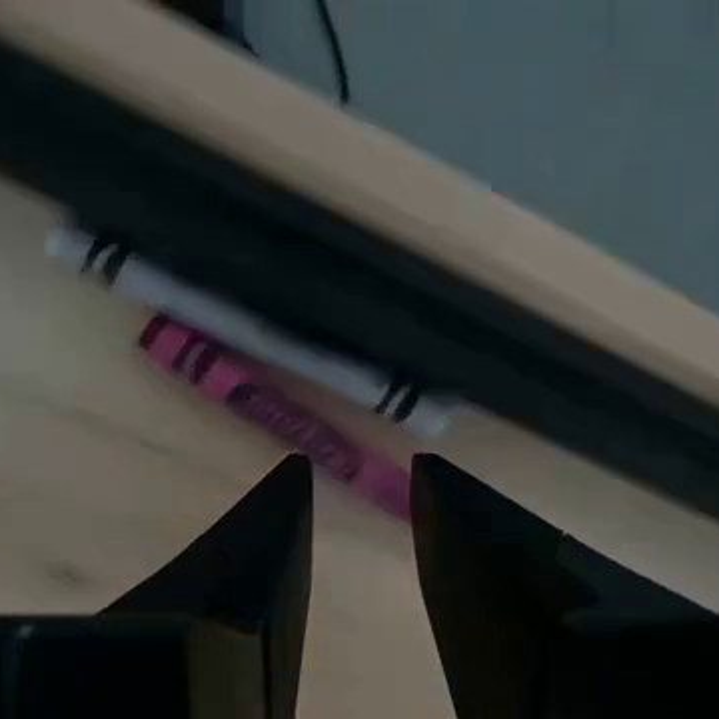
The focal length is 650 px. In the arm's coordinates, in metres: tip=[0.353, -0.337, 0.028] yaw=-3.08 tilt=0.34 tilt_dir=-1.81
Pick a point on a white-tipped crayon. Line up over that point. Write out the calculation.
White-tipped crayon: at (422, 410)
Where the gripper would land: (349, 451)
Error right in the picture: about 0.014 m
Error up in the picture: about 0.008 m
Picture right, in the arm's axes = (cos(yaw), sin(yaw)) = (cos(-3.08), sin(-3.08)) = (-0.998, -0.062)
Picture up, in the arm's axes = (-sin(yaw), cos(yaw)) = (0.062, -0.998)
Move = error right * picture right + error up * picture up = 0.014 * (-0.998, -0.062) + 0.008 * (0.062, -0.998) = (-0.013, -0.009) m
New position = tip + move = (0.353, -0.337) + (-0.013, -0.009) = (0.340, -0.346) m
Distance to move = sqrt((-0.013)^2 + (-0.009)^2) = 0.016 m
Lined up to begin with (within 0.02 m)? 0.016 < 0.02, so yes
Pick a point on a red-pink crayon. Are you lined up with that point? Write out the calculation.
Red-pink crayon: at (222, 372)
Where the gripper would land: (349, 451)
Error right in the picture: about -0.025 m
Error up in the picture: about 0.016 m
Picture right, in the arm's axes = (cos(yaw), sin(yaw)) = (cos(-3.08), sin(-3.08)) = (-0.998, -0.062)
Picture up, in the arm's axes = (-sin(yaw), cos(yaw)) = (0.062, -0.998)
Move = error right * picture right + error up * picture up = -0.025 * (-0.998, -0.062) + 0.016 * (0.062, -0.998) = (0.026, -0.014) m
New position = tip + move = (0.353, -0.337) + (0.026, -0.014) = (0.379, -0.351) m
Distance to move = sqrt(0.026^2 + (-0.014)^2) = 0.030 m
Lined up (within 0.02 m)? 0.030 >= 0.02, so no
